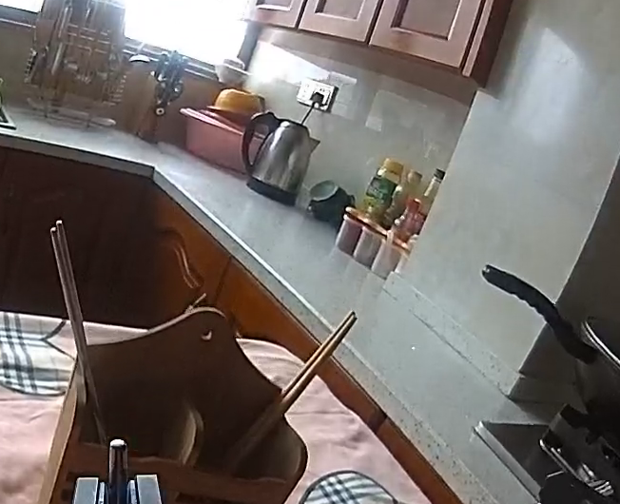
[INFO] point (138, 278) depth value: 137 centimetres.
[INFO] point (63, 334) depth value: 59 centimetres.
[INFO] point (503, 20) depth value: 107 centimetres.
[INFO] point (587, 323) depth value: 79 centimetres.
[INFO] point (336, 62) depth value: 185 centimetres.
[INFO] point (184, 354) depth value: 36 centimetres.
